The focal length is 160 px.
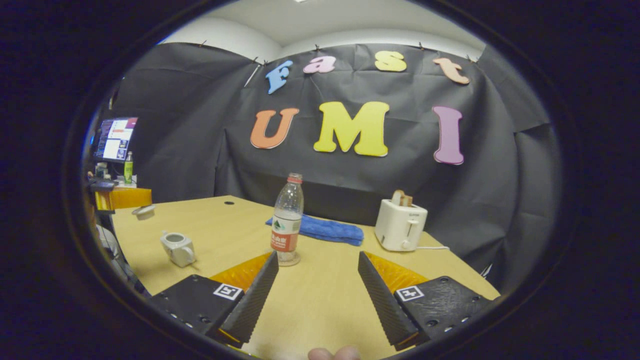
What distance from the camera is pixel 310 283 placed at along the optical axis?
269 millimetres

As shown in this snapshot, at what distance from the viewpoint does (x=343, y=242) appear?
50.4 centimetres

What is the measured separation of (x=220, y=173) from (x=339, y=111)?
0.98m

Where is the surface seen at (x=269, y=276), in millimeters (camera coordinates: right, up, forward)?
(-43, -87, 106)

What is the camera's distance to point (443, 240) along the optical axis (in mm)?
526

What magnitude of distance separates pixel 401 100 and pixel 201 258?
3.285ft

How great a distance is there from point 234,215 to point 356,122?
2.414 feet

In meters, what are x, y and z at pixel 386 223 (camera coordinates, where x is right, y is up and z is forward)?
(0.220, -0.154, 0.497)

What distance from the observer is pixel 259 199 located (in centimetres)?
92.0

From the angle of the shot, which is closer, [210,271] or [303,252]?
[210,271]

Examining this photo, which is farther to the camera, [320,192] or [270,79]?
[270,79]

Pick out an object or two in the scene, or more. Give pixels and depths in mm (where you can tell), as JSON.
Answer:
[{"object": "small lid", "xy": [143, 211]}, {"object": "clear water bottle", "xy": [287, 224]}, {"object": "blue cloth", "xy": [325, 230], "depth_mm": 538}, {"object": "white teapot", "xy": [177, 247]}, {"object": "white toaster", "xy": [399, 230], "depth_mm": 426}]

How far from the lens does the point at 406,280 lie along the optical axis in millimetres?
79

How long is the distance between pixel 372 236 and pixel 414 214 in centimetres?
23.0

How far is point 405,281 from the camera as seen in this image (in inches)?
3.08

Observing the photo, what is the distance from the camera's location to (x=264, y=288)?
0.292 ft

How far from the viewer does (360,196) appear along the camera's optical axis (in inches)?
27.60

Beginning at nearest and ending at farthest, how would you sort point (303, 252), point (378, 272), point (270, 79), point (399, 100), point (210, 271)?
point (378, 272) → point (210, 271) → point (303, 252) → point (399, 100) → point (270, 79)
